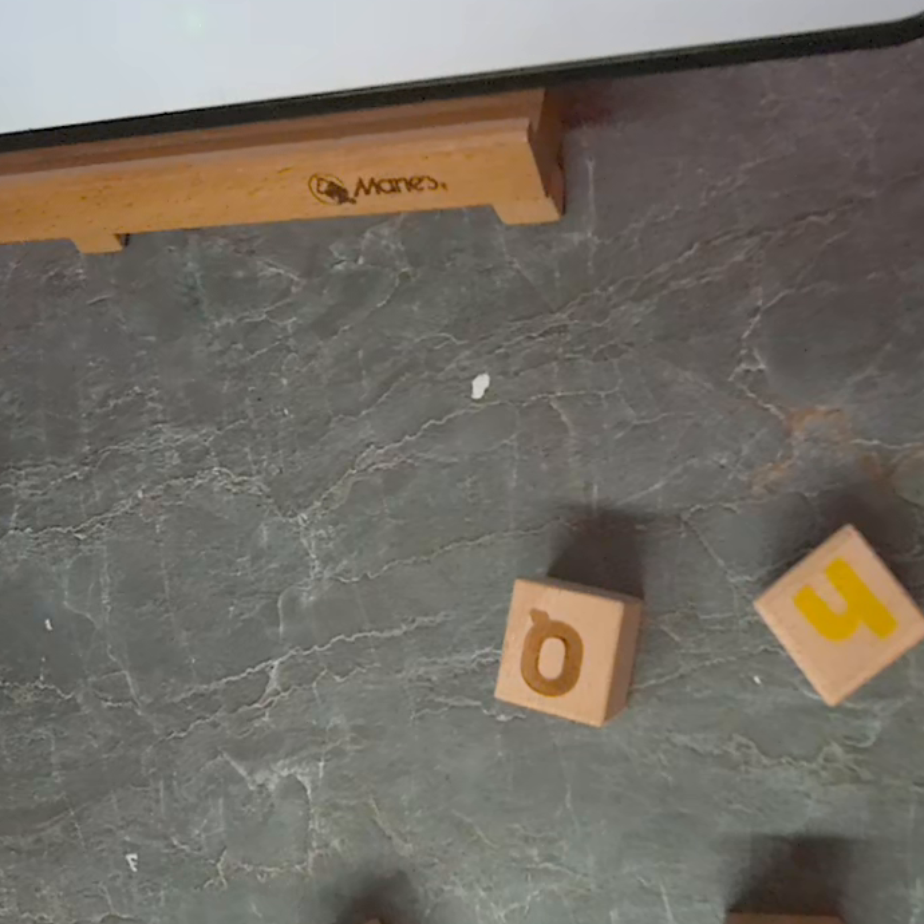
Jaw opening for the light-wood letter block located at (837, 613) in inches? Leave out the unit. 1.1
